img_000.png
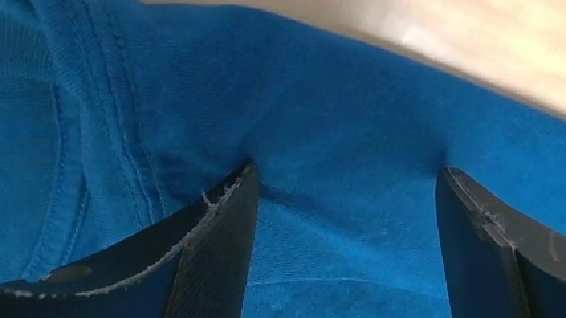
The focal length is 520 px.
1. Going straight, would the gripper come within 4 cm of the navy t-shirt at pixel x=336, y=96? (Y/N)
Y
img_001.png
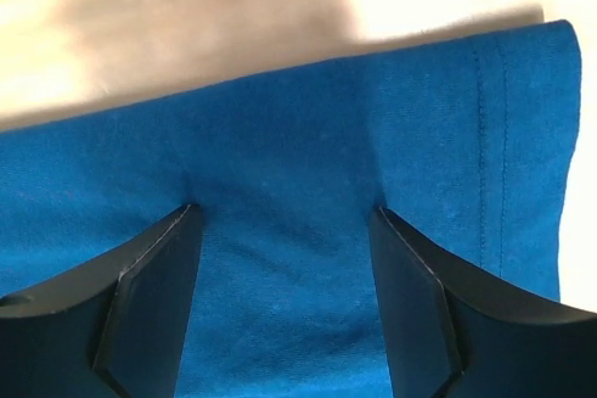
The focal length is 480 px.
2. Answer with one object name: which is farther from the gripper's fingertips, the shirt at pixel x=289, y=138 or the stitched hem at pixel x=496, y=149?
The stitched hem
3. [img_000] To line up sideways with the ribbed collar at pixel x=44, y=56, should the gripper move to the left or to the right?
Left
